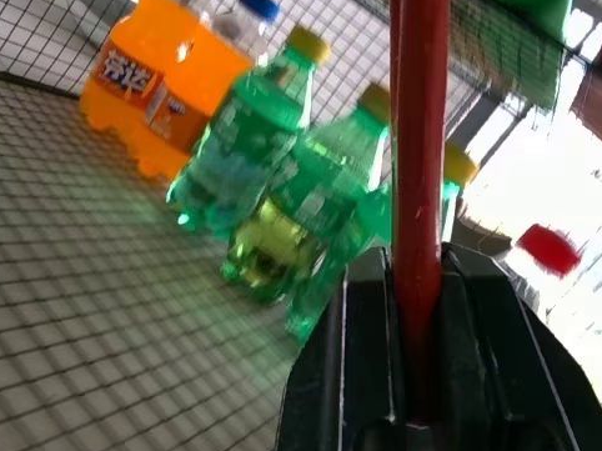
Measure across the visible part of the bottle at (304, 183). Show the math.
Actual size ~ 5.2 cm
Endpoints: (281, 166), (349, 215)
Size in the image = sqrt((349 - 281)**2 + (215 - 166)**2) = 84 px
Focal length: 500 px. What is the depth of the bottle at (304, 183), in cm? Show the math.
Distance from the camera = focal length * actual size / size in the image = 500 * 5.2 / 84 = 31.0 cm
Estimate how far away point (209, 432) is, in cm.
22.0
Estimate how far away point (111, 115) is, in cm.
36.2
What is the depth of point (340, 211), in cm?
30.6
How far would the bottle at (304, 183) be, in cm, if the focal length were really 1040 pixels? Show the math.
Distance from the camera = focal length * actual size / size in the image = 1040 * 5.2 / 84 = 64.4 cm
